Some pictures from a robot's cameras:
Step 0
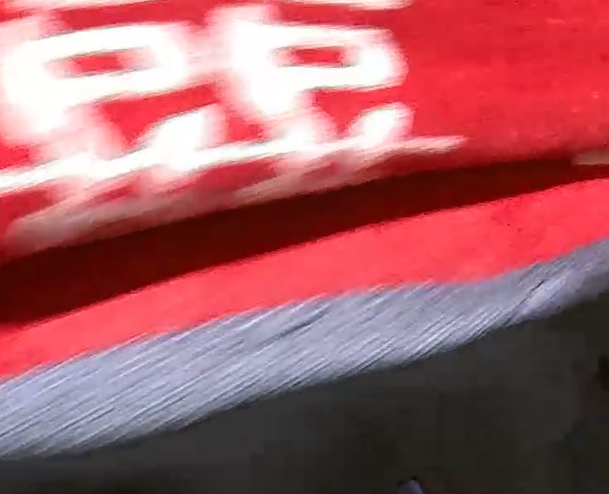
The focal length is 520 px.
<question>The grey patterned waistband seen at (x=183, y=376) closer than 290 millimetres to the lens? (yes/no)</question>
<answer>yes</answer>
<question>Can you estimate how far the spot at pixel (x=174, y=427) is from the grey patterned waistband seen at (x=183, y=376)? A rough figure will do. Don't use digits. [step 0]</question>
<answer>sixteen millimetres</answer>
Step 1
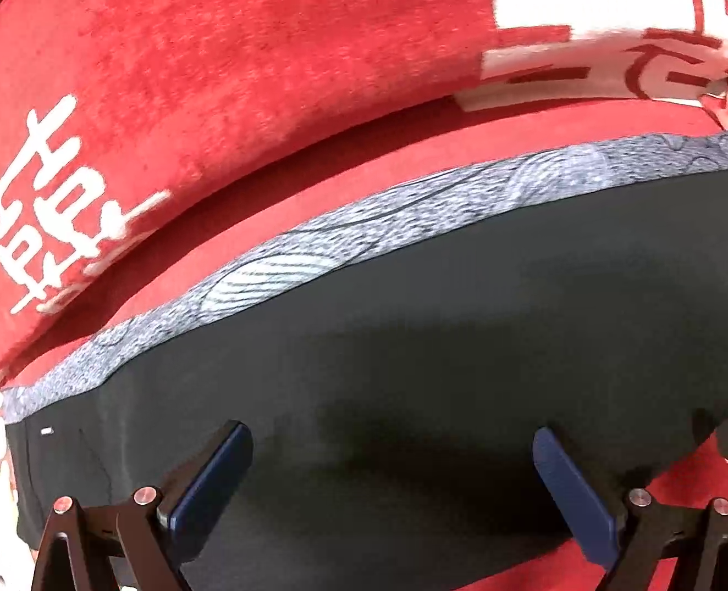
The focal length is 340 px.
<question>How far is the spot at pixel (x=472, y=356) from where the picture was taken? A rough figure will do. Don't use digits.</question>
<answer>one hundred thirty-five millimetres</answer>
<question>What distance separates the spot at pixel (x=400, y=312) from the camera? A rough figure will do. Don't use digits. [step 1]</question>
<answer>one hundred fifty millimetres</answer>
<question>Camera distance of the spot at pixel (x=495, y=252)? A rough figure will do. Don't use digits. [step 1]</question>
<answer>one hundred forty-nine millimetres</answer>
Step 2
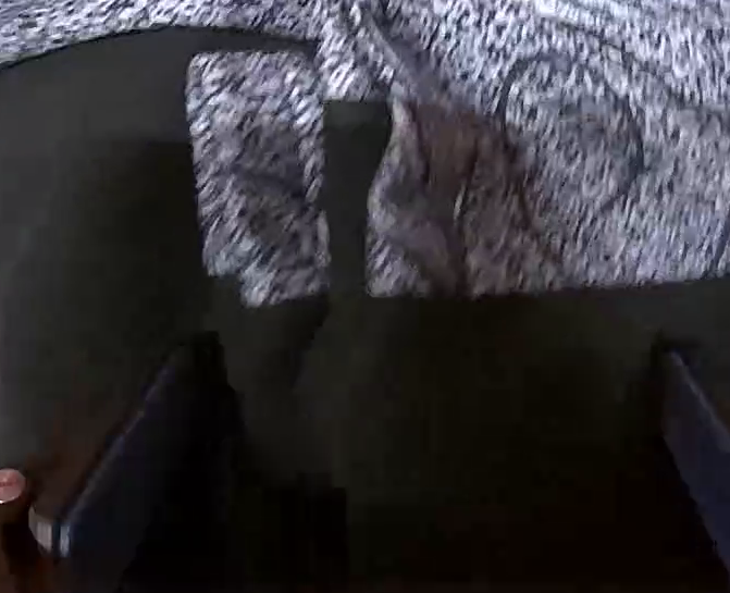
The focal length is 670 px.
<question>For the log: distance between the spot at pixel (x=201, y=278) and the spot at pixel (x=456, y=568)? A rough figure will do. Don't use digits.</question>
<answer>seventy-two millimetres</answer>
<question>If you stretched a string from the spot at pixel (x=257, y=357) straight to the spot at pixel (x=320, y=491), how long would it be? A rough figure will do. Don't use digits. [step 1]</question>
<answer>seventy-one millimetres</answer>
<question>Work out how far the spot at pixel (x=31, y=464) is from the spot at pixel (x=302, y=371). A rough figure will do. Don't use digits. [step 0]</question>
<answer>ninety-one millimetres</answer>
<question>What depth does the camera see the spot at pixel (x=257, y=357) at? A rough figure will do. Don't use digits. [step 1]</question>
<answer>one hundred sixty millimetres</answer>
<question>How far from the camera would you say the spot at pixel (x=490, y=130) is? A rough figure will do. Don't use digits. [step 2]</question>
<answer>one hundred eighteen millimetres</answer>
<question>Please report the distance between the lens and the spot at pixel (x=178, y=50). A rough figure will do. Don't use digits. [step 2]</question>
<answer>one hundred twenty-six millimetres</answer>
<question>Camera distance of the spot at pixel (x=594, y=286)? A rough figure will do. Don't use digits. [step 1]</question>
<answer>one hundred thirty-two millimetres</answer>
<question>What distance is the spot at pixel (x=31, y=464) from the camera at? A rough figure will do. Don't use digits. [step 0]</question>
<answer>one hundred thirty millimetres</answer>
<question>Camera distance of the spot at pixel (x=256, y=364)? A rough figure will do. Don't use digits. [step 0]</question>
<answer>one hundred fifty-six millimetres</answer>
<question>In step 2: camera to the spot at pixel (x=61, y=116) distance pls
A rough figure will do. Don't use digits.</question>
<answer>one hundred twenty-eight millimetres</answer>
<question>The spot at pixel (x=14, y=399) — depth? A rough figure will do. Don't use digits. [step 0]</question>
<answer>one hundred thirty millimetres</answer>
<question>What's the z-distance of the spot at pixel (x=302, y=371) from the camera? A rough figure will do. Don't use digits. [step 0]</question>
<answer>one hundred sixty-one millimetres</answer>
